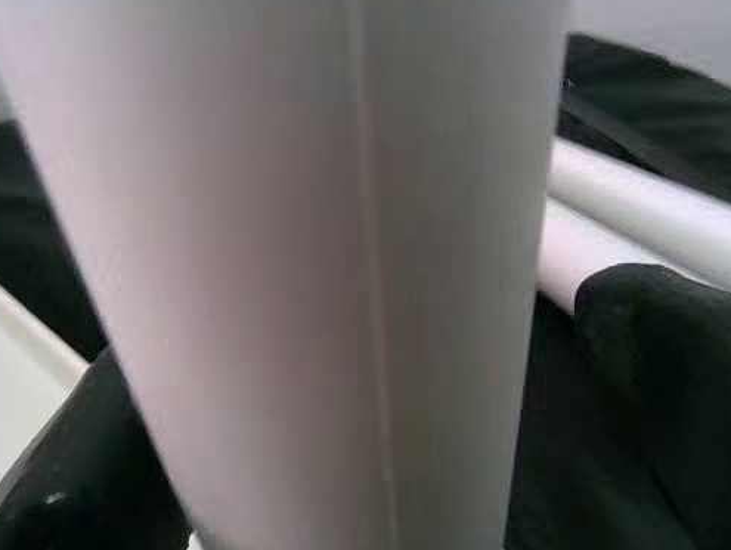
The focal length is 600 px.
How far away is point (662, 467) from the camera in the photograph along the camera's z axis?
0.249ft

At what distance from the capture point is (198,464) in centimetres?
5.9

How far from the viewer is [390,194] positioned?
0.048 meters

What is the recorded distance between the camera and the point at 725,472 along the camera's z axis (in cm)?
6.6

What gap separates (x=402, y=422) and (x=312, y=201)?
26 millimetres

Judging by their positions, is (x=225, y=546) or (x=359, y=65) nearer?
(x=359, y=65)

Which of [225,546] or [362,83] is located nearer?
[362,83]

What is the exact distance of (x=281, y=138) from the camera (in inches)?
1.70

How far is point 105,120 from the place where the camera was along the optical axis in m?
0.046

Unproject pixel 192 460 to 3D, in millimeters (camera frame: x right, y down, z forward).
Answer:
(-17, 18, 59)

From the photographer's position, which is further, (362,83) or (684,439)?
(684,439)

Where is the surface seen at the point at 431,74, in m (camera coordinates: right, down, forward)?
(0.005, -0.015, 0.044)

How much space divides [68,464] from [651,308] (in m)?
0.073

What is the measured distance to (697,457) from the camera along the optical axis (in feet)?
0.227

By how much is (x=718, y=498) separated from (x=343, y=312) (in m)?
0.048

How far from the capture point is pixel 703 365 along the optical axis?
0.071 metres

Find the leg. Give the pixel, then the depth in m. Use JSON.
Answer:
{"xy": [327, 238], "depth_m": 0.048}
